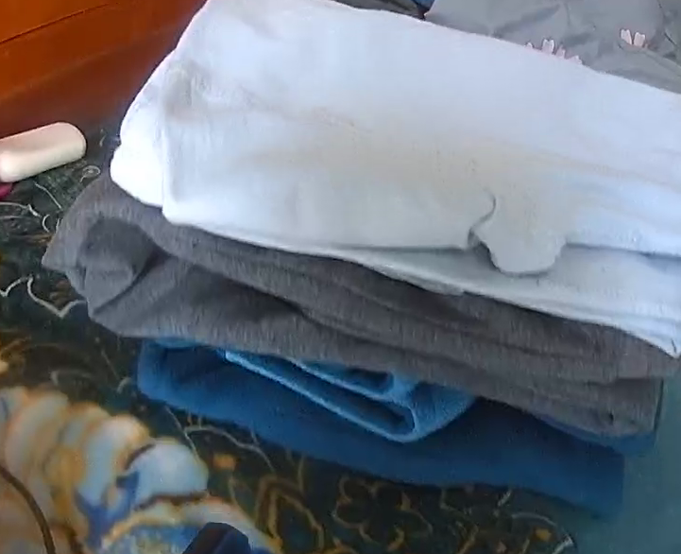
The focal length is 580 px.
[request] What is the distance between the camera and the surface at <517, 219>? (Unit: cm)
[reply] Roughly 18 centimeters.
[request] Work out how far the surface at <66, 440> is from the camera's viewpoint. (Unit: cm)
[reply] Roughly 26 centimeters.
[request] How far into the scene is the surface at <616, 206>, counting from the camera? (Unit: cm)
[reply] Roughly 18 centimeters.
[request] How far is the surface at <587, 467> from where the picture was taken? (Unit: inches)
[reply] Roughly 9 inches.
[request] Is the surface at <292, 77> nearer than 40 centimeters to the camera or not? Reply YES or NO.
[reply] YES.
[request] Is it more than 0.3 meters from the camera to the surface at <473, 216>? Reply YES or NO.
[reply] NO.
